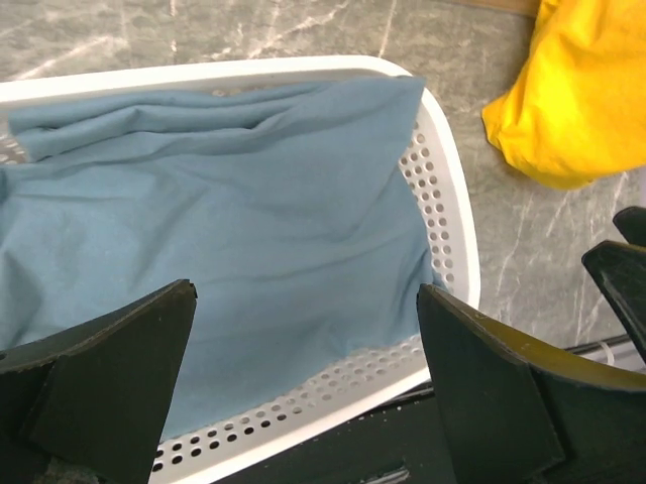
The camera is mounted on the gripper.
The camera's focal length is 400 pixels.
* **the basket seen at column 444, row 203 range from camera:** 318 mm
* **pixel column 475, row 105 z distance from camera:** 428 mm
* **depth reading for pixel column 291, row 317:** 303 mm
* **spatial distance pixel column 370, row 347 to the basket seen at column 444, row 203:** 132 mm
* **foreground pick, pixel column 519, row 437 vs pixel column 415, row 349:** Pixel column 519, row 437
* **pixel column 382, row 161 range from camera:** 304 mm
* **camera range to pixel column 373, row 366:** 308 mm
